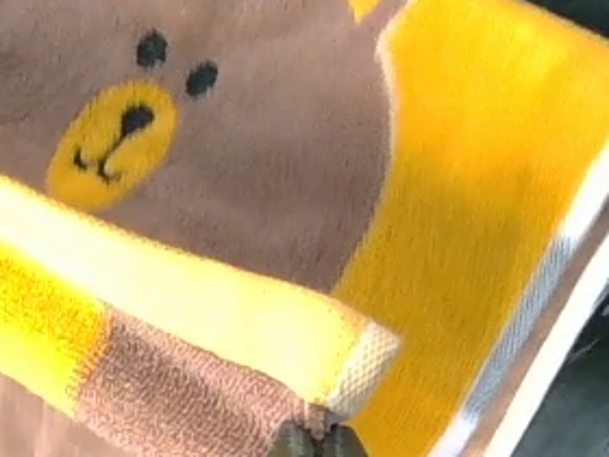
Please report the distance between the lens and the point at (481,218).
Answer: ~7.8 in
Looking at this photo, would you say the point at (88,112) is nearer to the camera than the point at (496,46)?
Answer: No
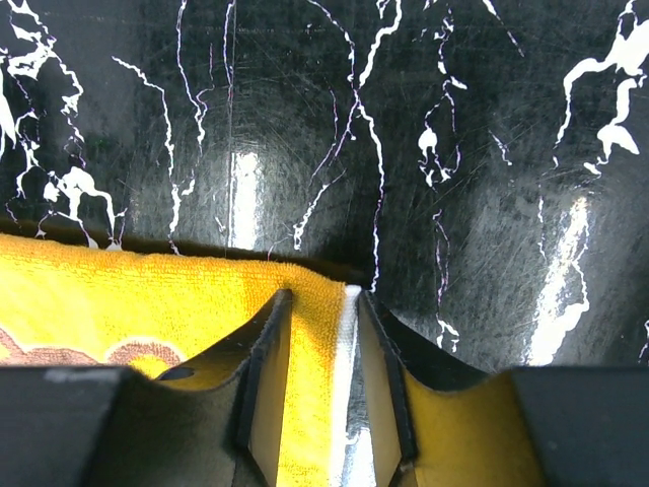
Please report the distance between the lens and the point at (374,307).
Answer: ~4.8 in
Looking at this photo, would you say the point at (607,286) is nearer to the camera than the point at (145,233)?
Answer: Yes
